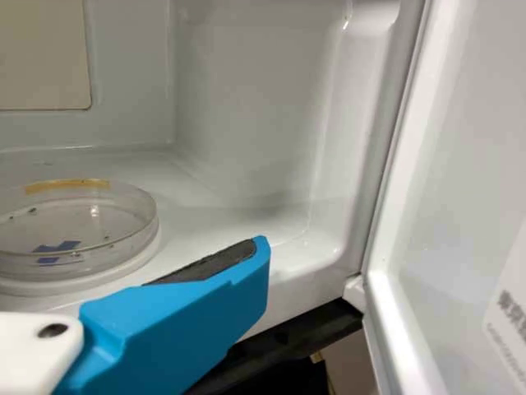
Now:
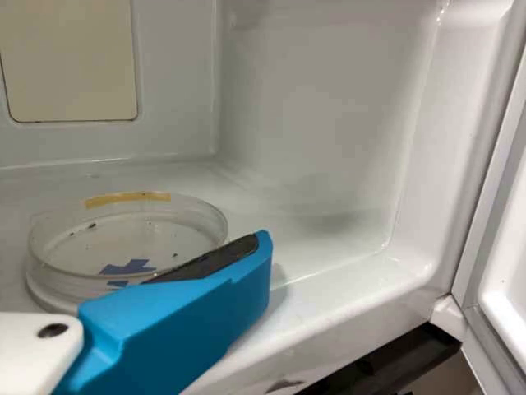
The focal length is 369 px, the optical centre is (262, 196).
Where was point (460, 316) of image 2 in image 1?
[364, 292]
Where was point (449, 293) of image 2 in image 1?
[359, 272]
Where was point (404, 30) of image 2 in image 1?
[319, 36]
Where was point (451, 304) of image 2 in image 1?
[359, 282]
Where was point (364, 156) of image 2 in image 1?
[290, 150]
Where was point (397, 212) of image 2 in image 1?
[314, 201]
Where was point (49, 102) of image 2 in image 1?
[3, 91]
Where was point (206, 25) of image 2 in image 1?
[159, 20]
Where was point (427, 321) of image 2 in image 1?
[340, 296]
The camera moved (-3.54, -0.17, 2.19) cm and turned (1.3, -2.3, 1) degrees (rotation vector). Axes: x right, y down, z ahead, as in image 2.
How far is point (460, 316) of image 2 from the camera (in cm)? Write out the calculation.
Same point in image 1: (364, 292)
Lens distortion: small
With the camera's turn undone = (364, 292) rotated by (-1.3, 2.3, -1) degrees = (383, 300)
Disparity in x = 383 − 460 = -77 px
Pixels from centre = 383 − 262 = 121 px
Depth = (focal length × move right − pixels from centre × move ahead) ÷ disparity = (369 × (-3.54) − 121 × 2.19) ÷ (-77) = (-1306.26 − 264.99) ÷ (-77) = -1571.25 ÷ (-77) = 20.4 cm
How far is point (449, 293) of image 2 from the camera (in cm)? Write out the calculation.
Same point in image 1: (359, 272)
Lens distortion: small
With the camera's turn undone = (359, 272) rotated by (-1.3, 2.3, -1) degrees = (377, 280)
Disparity in x = 377 − 449 = -72 px
Pixels from centre = 377 − 262 = 115 px
Depth = (focal length × move right − pixels from centre × move ahead) ÷ disparity = (369 × (-3.54) − 115 × 2.19) ÷ (-72) = (-1306.26 − 251.85) ÷ (-72) = -1558.11 ÷ (-72) = 21.6 cm
